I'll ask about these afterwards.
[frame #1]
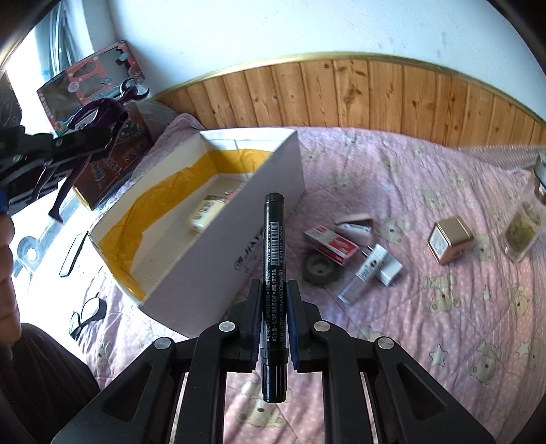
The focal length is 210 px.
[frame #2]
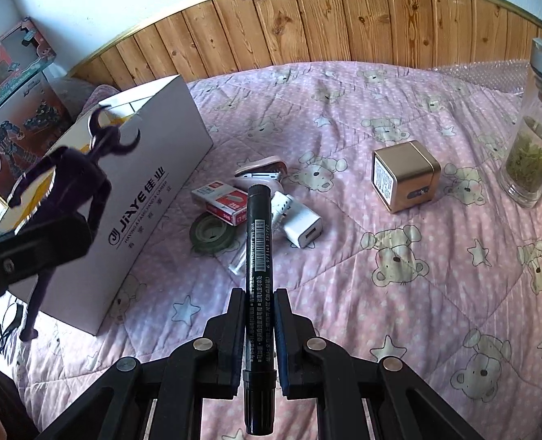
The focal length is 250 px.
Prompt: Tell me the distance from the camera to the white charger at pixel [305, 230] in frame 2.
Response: I'd say 20.7 cm.

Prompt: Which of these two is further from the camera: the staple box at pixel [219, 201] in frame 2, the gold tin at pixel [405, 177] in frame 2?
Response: It's the staple box.

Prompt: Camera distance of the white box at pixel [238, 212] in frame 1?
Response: Roughly 21.9 cm from the viewpoint.

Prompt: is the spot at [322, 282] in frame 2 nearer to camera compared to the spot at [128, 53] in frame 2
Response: yes

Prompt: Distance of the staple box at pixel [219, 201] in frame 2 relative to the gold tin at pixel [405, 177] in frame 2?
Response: It comes to 17.1 cm.

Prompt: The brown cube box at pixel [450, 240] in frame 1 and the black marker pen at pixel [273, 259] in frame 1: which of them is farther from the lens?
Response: It's the brown cube box.

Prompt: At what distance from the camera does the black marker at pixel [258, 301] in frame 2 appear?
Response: I'd say 11.2 cm.

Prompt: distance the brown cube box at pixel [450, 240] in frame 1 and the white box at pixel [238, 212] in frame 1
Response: I'd say 26.3 cm.

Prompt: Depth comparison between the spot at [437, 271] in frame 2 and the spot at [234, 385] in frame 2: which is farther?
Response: My answer is the spot at [437, 271] in frame 2.

